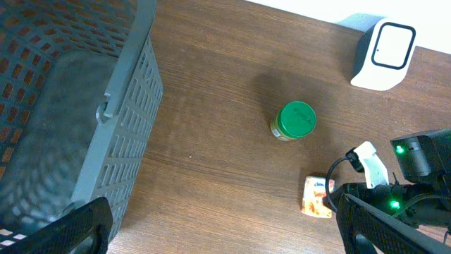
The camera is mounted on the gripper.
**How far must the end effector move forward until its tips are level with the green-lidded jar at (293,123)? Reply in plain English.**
The forward distance from the fingertips along the gripper's pointing direction to the green-lidded jar at (293,123) is 12.2 inches.

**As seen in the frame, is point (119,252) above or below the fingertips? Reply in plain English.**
Point (119,252) appears below the fingertips in the frame.

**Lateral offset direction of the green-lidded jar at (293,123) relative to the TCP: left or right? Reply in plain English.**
With respect to the fingers, the green-lidded jar at (293,123) is located on the right.

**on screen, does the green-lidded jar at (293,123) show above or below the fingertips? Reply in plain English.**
The green-lidded jar at (293,123) appears above the fingertips in the image.

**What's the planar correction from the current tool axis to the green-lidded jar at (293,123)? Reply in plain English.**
In gripper coordinates, pointing the fingers straight at the green-lidded jar at (293,123) calls for a shift of 4.8 inches right and 4.2 inches down.

